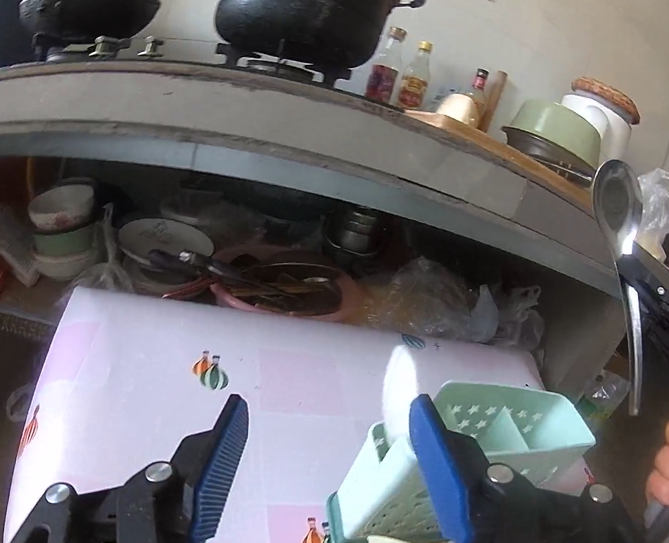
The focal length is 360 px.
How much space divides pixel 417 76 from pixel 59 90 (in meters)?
0.75

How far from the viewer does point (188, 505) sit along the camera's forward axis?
6.2cm

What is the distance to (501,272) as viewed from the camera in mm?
871

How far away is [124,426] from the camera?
0.26 metres

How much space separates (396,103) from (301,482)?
0.81 meters

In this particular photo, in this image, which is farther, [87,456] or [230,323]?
[230,323]

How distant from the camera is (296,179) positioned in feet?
1.31

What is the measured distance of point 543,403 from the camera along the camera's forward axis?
254 mm

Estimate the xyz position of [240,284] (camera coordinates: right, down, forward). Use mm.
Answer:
(-143, 19, 539)

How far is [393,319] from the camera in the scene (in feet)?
1.92

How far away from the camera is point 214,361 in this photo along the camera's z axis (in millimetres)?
367

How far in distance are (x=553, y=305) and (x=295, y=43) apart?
28.36 inches

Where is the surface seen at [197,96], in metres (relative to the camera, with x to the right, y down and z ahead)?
(-0.129, -0.174, 0.302)

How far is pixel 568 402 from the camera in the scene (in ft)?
0.80

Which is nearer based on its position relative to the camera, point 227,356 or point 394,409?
point 394,409

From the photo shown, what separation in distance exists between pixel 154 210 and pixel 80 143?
1.736ft

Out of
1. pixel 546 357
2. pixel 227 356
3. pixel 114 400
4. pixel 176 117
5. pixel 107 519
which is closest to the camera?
pixel 107 519
